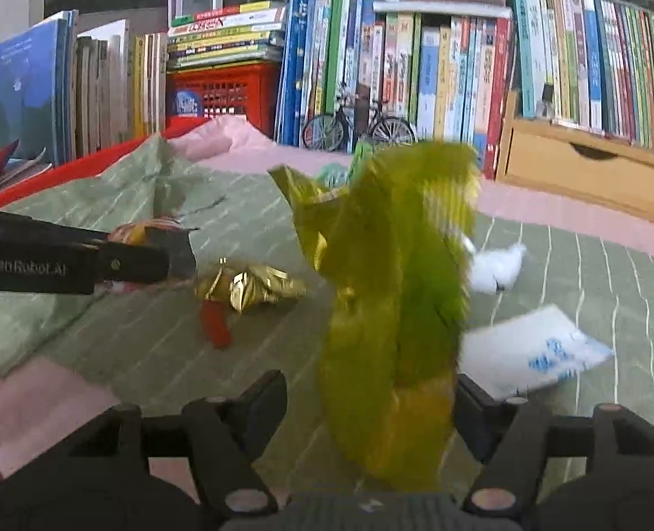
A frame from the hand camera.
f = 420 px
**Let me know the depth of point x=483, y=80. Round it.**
0.53 m

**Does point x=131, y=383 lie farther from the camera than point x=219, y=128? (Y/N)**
N

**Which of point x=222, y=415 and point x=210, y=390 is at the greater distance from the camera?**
Point x=210, y=390

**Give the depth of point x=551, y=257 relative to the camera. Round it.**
0.33 m

